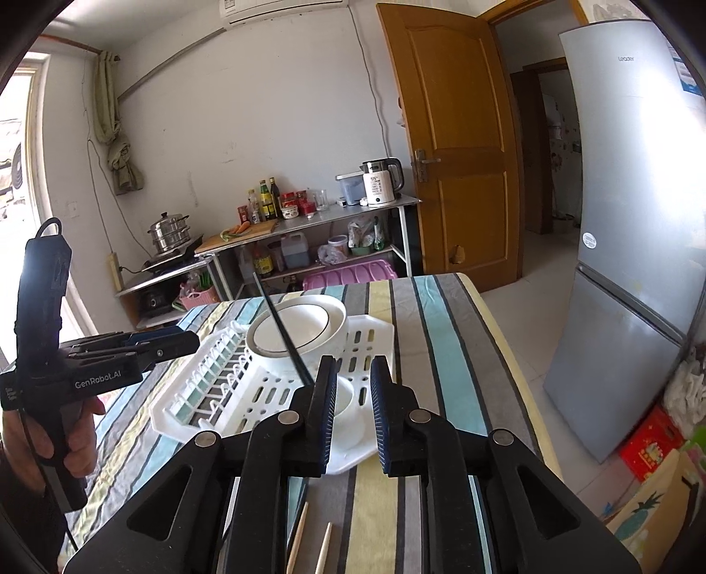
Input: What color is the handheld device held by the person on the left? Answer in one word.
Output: Black
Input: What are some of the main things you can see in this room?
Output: fridge, door, kettle, bowls, dish rack, striped tablecloth, bottles, pot, curtain
Input: please estimate depth for the white dish rack at [185, 411]
Output: around 33.9 cm
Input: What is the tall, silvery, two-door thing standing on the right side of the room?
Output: It is a refrigerator.
Input: Between the white dish rack at [185, 411] and the point at [305, 329], what's the distance?
Output: around 23.8 cm
Input: For my depth test, please say which of the spot at [236, 174] and the point at [305, 329] is the farther object.
Output: the spot at [236, 174]
